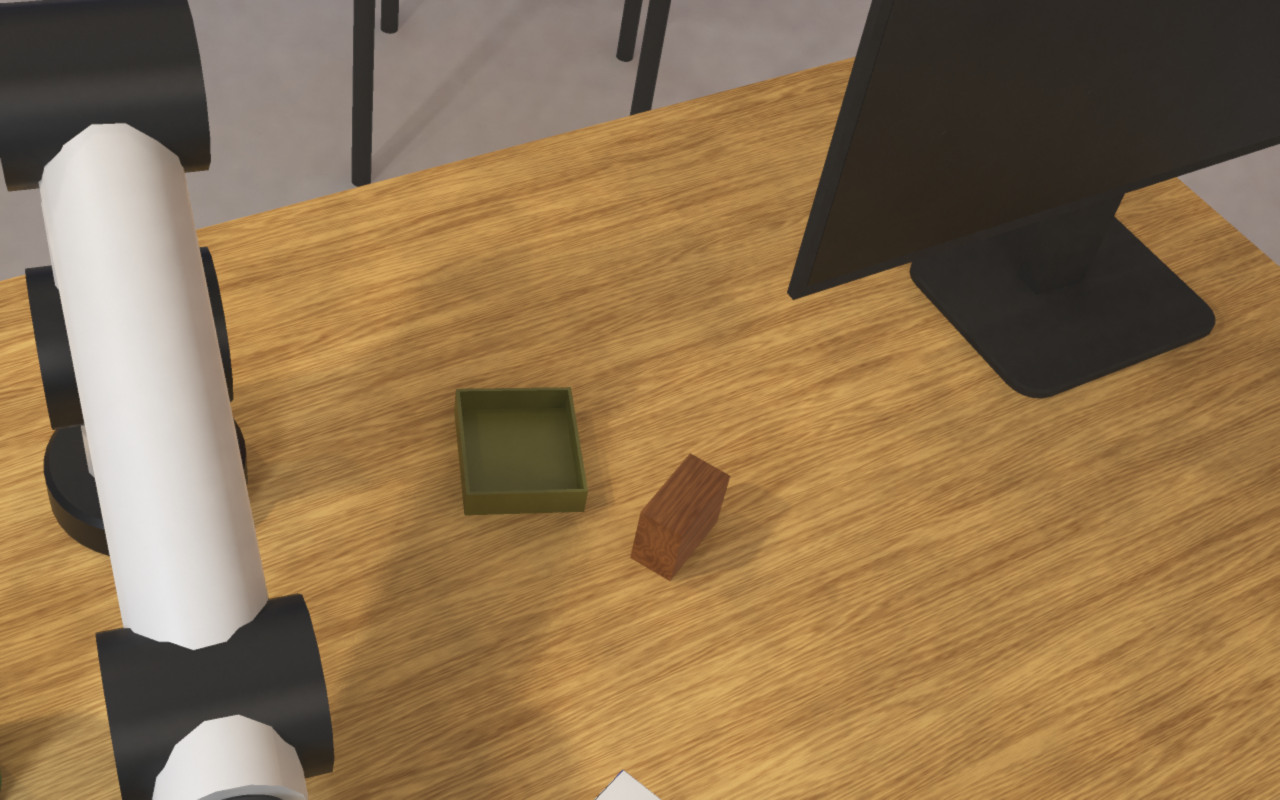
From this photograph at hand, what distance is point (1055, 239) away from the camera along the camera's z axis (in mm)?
1256

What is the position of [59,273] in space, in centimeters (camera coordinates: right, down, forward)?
(-30.1, -6.5, 81.9)

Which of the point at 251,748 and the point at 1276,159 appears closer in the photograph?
the point at 251,748

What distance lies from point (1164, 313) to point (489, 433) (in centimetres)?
57.6

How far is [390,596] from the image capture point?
101.8cm

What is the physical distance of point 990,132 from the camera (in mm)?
1073

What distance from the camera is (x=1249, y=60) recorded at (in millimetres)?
1185

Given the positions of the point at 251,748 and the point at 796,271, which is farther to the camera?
the point at 796,271

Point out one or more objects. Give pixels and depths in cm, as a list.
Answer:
- monitor (1032,148): 111.5 cm

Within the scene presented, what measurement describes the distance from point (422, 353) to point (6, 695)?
14.91 inches

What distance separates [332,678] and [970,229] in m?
0.550

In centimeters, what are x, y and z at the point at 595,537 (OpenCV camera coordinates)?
(-3.0, 9.3, 107.4)

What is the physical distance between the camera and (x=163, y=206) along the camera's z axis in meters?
0.818

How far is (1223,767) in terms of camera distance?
1.021 metres

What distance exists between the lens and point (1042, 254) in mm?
1274

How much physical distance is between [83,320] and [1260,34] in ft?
2.805

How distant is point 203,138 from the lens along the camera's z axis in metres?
0.833

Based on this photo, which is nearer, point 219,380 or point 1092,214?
point 219,380
